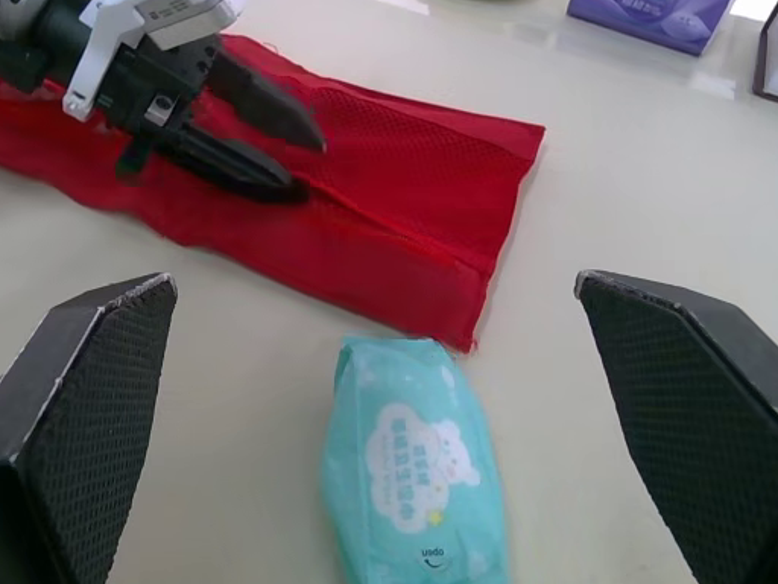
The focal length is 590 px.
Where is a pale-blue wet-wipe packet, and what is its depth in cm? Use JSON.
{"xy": [409, 476], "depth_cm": 17.6}
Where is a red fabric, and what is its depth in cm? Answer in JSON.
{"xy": [395, 238], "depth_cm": 26.8}
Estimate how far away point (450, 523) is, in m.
0.166
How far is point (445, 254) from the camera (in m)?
0.263
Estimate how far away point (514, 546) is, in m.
0.180
